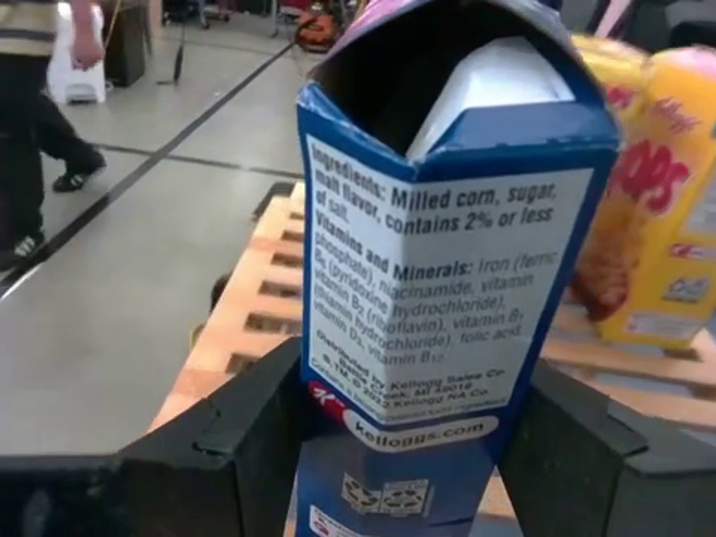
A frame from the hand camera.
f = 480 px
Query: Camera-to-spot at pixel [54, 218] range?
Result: 2.02 meters
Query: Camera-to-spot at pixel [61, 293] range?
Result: 1.65 meters
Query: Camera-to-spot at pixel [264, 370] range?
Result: 0.09 meters
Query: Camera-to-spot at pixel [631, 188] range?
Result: 0.21 meters
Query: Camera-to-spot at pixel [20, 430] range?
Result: 1.20 meters
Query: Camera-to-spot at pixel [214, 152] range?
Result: 2.80 meters
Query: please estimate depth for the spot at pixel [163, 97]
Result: 3.50 meters
